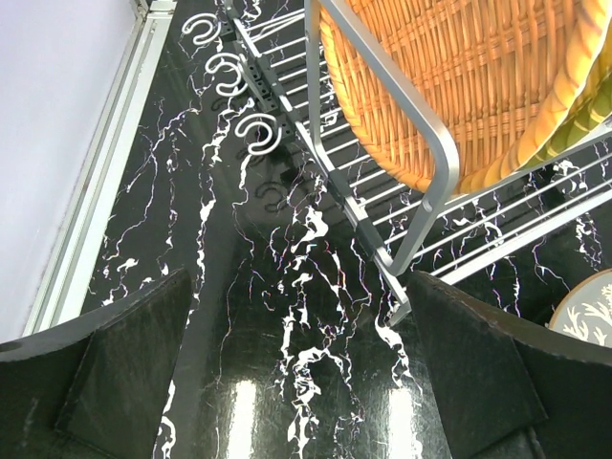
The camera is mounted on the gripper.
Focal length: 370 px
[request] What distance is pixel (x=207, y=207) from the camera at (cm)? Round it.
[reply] Roughly 43 cm.
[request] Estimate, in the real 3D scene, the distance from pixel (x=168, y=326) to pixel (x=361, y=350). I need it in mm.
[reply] ~272 mm
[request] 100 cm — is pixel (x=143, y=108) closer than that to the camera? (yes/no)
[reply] Yes.
